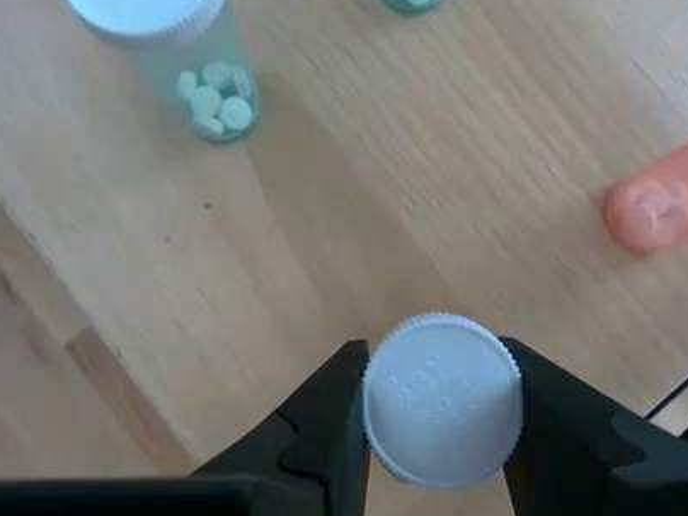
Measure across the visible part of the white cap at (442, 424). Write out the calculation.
Physical span ≈ 2.7 cm
Edge pixels: (442, 314), (442, 489)
Span in the image = 489 - 314 = 175 px
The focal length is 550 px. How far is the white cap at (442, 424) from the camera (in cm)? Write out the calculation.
Depth = focal length × physical span / span in the image = 550 × 2.7 / 175 = 8.5 cm
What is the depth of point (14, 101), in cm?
14.8
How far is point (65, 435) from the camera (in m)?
0.281
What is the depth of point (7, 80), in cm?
14.9
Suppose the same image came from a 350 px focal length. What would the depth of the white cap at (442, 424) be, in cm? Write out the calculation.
Depth = focal length × physical span / span in the image = 350 × 2.7 / 175 = 5.4 cm
